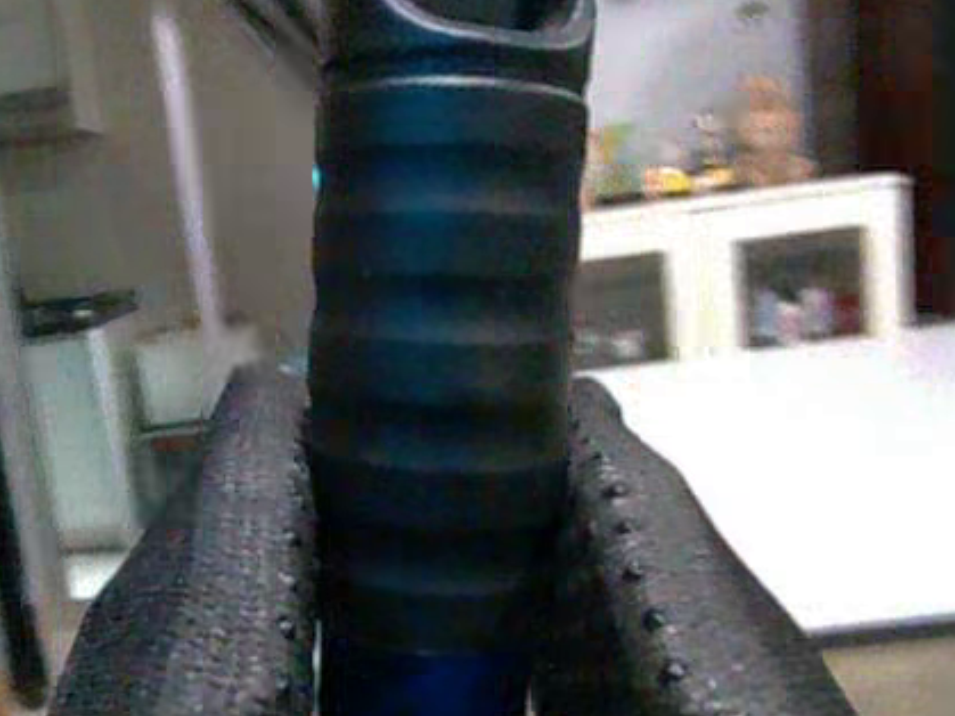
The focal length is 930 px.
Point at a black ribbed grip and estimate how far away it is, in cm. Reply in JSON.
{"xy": [452, 112], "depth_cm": 6.9}
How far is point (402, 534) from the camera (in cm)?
7.6
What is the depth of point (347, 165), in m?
0.073
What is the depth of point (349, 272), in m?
0.075
